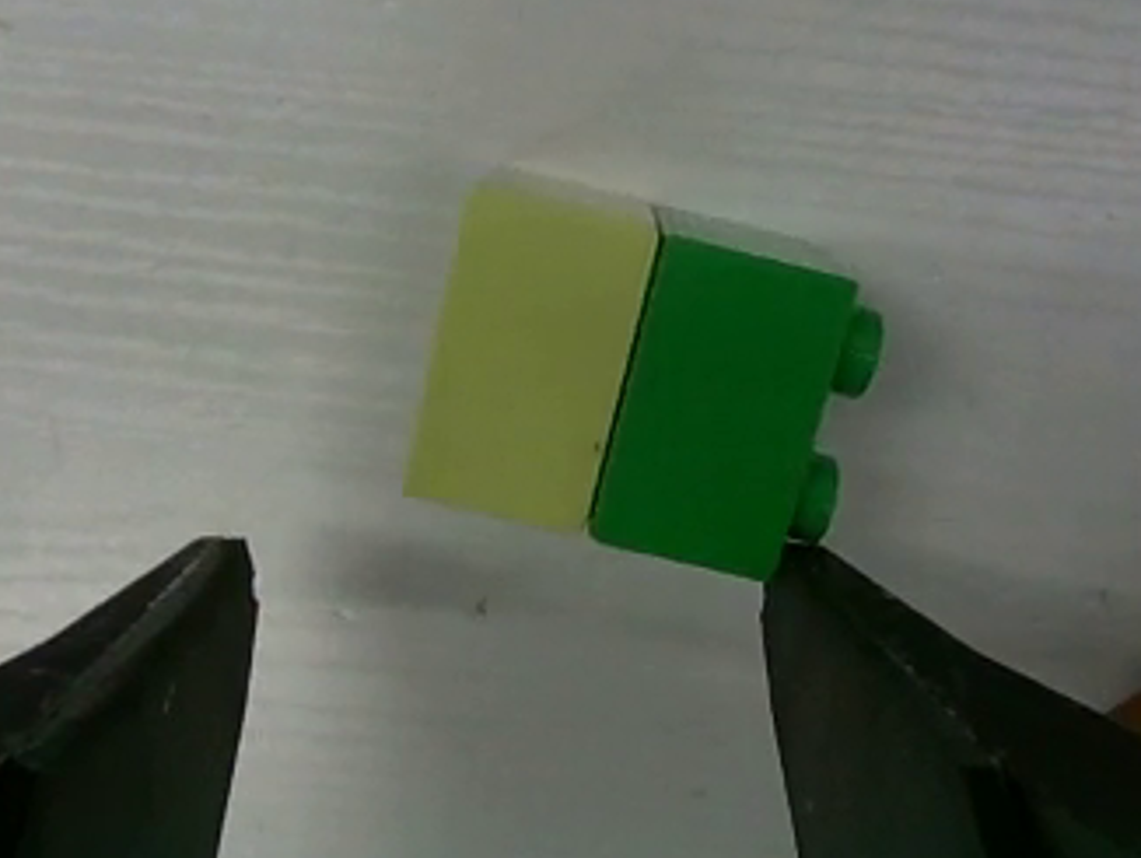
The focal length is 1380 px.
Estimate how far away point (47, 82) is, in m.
0.16
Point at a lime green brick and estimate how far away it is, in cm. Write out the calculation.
Location: (558, 260)
Edge pixels: (437, 329), (625, 372)
Span in the image = sqrt((625 - 437)**2 + (372 - 329)**2) = 193 px
Real span ~ 2.0 cm
Depth = focal length * real span / span in the image = 1380 * 2.0 / 193 = 14.3 cm
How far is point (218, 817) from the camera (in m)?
0.14
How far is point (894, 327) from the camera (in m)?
0.16
